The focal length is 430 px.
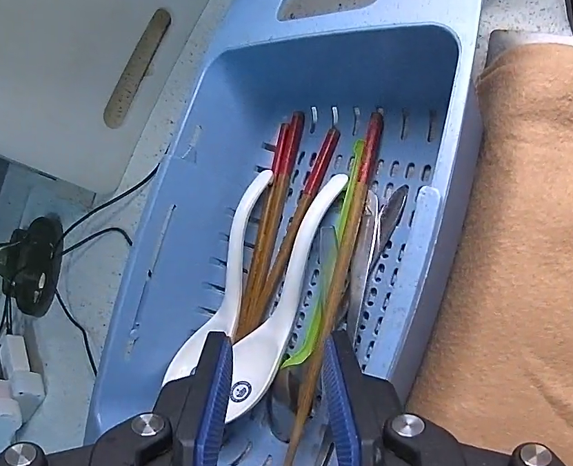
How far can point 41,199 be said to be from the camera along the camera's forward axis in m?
0.53

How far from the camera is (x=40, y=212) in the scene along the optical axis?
527 mm

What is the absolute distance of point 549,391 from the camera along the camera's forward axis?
0.469ft

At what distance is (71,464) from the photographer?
0.07 m

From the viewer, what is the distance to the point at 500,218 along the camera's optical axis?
17.3 cm

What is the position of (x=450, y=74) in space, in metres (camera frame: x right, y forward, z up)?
(0.081, 0.189, 0.078)

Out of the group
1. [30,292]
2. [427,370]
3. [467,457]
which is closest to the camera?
[467,457]

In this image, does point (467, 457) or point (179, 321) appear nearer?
point (467, 457)

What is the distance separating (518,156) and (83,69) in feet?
1.25

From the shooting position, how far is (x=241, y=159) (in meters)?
0.29

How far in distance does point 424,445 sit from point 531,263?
12.0 centimetres

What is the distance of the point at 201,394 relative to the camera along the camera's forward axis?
94 mm

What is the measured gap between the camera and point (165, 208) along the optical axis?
0.26 m

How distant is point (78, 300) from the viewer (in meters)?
0.42

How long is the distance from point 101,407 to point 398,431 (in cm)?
23.4

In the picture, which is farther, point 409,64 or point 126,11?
point 126,11

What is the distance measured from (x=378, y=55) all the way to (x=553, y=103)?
0.09 meters

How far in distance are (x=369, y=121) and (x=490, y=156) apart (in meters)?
0.09

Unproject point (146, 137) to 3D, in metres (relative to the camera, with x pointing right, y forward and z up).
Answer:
(-0.146, 0.421, 0.100)

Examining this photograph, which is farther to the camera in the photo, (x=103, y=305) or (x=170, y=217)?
(x=103, y=305)

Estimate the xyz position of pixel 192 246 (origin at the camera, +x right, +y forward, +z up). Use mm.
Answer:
(-62, 278, -9)

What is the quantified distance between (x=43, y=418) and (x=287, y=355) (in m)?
0.37

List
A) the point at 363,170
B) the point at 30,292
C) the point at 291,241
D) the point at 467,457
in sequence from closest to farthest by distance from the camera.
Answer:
1. the point at 467,457
2. the point at 363,170
3. the point at 291,241
4. the point at 30,292
